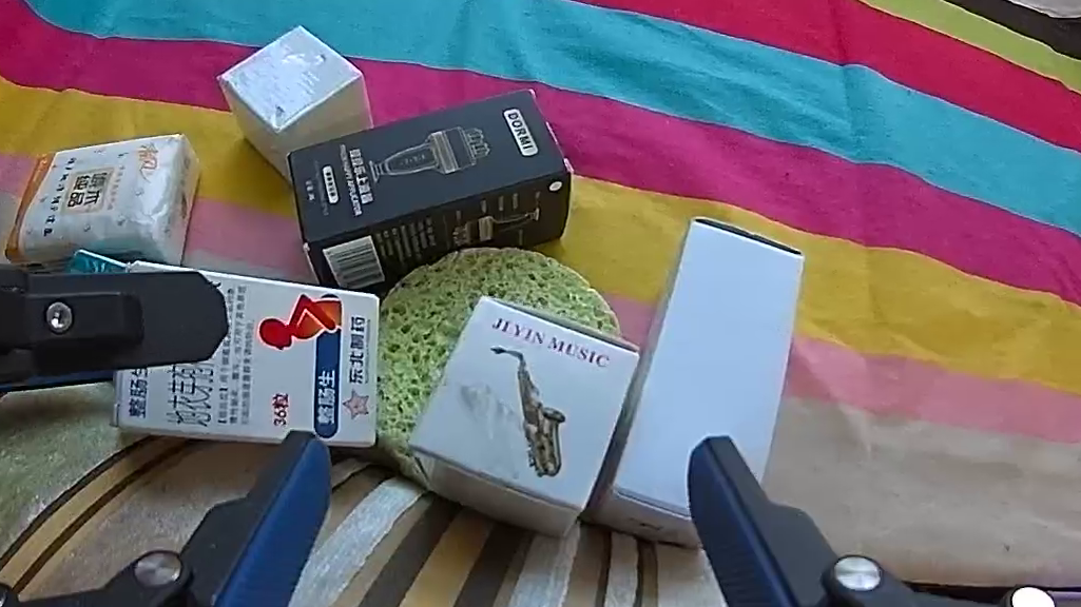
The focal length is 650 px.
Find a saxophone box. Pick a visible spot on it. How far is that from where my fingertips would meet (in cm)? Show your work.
Where the fingertips would meet: pixel (516, 448), depth ≈ 12.9 cm
Saxophone box: pixel (527, 402), depth ≈ 13.9 cm
Ahead = object depth − fingertip depth = 13.9 − 12.9 = 1.0 cm
Right of the fingertips ≈ 0.3 cm
Down from the fingertips ≈ -0.8 cm
Total distance = √(ahead² + right² + down²) = √(1.0² + 0.3² + (-0.8)²) = 1.3 cm
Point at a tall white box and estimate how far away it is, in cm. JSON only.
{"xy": [714, 363], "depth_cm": 15.9}
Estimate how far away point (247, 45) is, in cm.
28.5
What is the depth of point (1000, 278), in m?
0.218
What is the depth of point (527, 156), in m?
0.196
